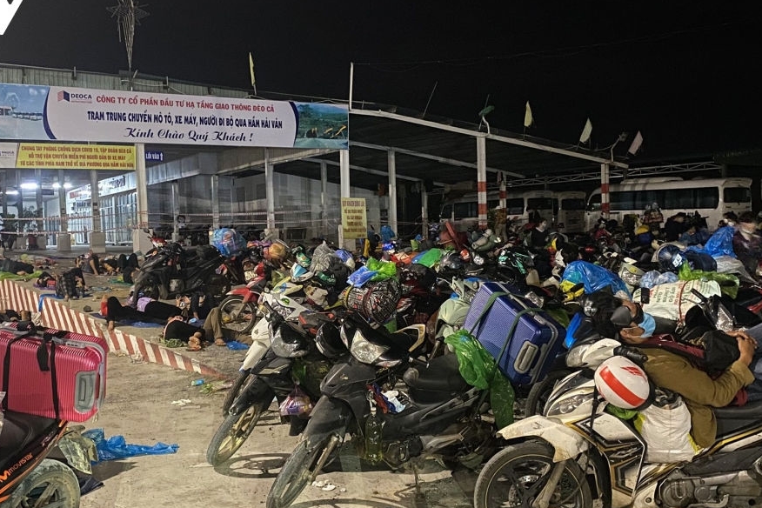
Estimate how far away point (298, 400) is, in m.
5.043
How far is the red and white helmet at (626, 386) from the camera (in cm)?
343.4
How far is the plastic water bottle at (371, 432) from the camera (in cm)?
423.4
